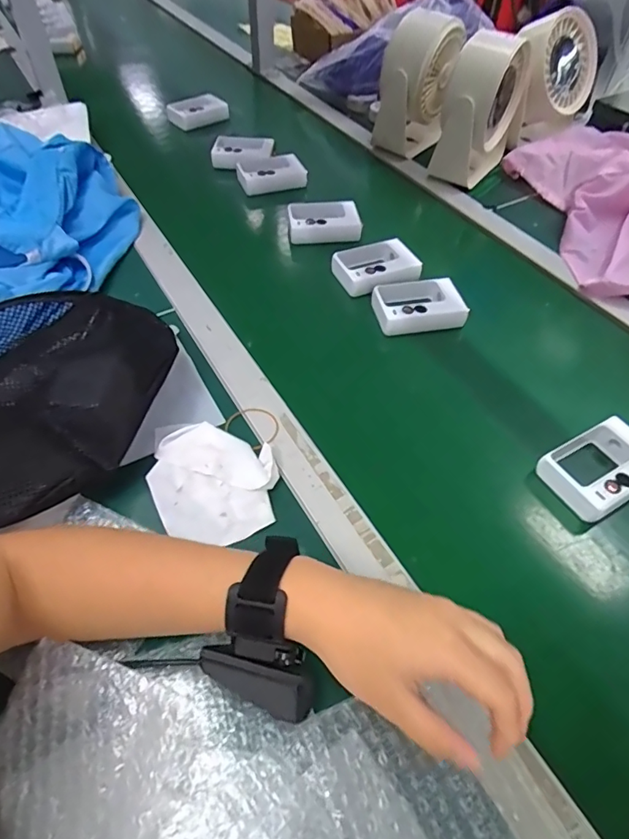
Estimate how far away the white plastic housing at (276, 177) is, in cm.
74.2
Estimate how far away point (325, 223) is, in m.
0.65
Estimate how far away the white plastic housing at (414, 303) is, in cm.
56.6
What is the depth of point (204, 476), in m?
0.40
